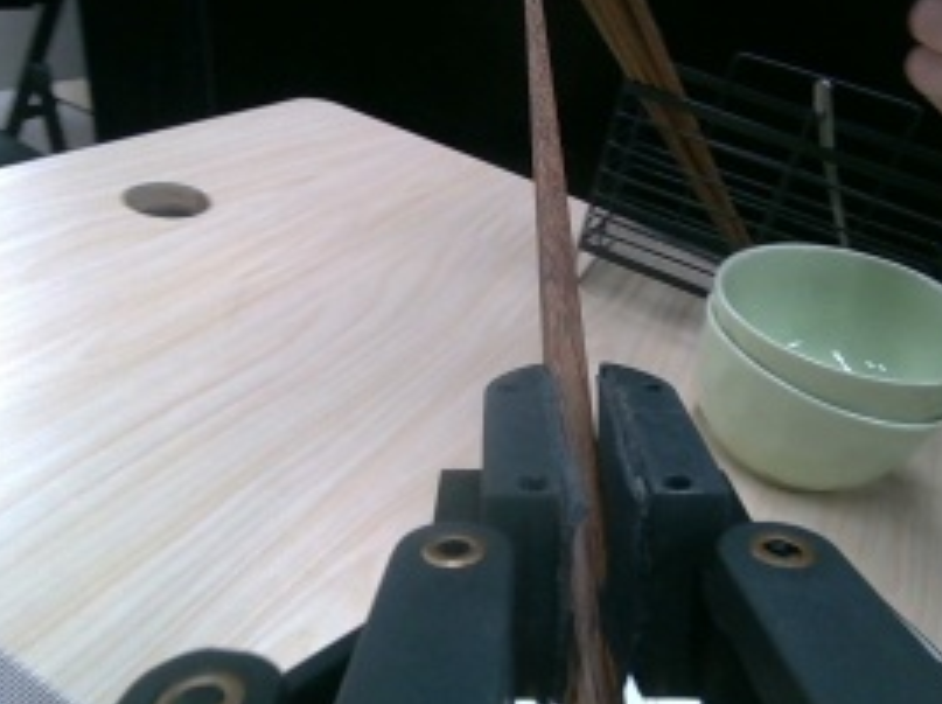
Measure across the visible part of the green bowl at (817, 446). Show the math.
Physical size ≈ 9.6 cm
Edge pixels: (698, 375), (898, 467)
Size in the image = √((898 - 698)² + (467 - 375)²) = 220 px
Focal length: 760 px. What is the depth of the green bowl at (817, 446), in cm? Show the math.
Distance from the camera = focal length × physical size / size in the image = 760 × 9.6 / 220 = 33.2 cm
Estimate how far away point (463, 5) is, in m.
1.184
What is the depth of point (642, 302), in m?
0.494
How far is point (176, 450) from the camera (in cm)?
29.8
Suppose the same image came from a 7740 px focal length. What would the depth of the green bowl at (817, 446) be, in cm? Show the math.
Distance from the camera = focal length × physical size / size in the image = 7740 × 9.6 / 220 = 337.7 cm
